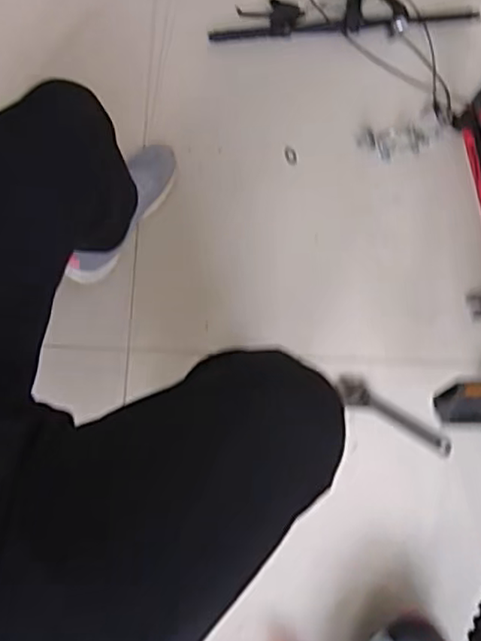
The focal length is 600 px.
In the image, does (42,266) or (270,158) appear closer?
(42,266)

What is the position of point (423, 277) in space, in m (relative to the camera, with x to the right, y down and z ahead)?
(0.310, -0.083, 1.070)

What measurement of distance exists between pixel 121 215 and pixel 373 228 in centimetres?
45.1

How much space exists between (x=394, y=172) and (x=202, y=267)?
0.39m

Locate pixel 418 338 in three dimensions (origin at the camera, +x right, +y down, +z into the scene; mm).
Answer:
(288, 17, 1049)

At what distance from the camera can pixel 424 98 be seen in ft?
3.73

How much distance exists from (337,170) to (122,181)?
0.41 metres

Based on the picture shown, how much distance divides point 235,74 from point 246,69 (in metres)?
0.03

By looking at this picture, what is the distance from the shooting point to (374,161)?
3.546 feet

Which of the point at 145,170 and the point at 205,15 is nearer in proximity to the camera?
the point at 145,170

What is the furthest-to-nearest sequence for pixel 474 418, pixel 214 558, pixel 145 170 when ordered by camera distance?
pixel 145 170 > pixel 474 418 > pixel 214 558

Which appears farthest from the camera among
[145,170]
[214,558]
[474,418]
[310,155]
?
[310,155]

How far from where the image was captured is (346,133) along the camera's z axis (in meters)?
1.08

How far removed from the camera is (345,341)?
104.7 cm

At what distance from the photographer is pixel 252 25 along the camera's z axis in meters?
1.10

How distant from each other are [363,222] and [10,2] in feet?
2.74

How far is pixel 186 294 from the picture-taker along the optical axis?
1.05 m

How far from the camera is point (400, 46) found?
3.732ft

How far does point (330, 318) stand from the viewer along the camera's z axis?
1.06 metres

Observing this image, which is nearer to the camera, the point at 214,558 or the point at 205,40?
the point at 214,558

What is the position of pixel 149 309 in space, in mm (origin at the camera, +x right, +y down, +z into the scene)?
(-156, -24, 1039)

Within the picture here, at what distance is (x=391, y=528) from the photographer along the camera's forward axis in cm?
99.1

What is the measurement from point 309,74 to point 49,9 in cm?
55.5
